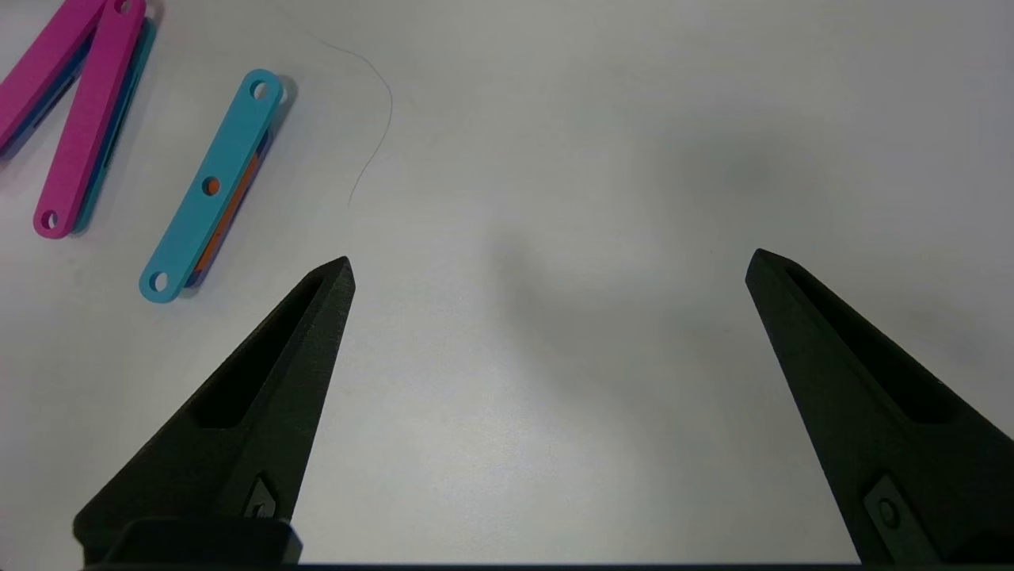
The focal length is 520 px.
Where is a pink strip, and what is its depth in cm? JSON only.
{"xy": [117, 32], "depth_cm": 25.1}
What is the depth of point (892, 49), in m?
0.212
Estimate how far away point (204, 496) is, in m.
0.065
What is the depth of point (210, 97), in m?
0.255
